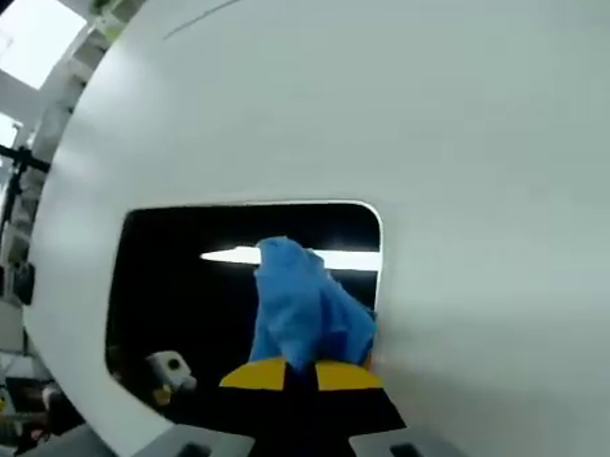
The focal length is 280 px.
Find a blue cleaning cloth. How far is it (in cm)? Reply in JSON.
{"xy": [312, 320], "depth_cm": 10.5}
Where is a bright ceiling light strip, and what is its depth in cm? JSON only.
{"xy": [341, 260], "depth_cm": 13.5}
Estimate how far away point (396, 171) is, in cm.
13.7
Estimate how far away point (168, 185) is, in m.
0.221
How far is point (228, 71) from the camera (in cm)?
23.1
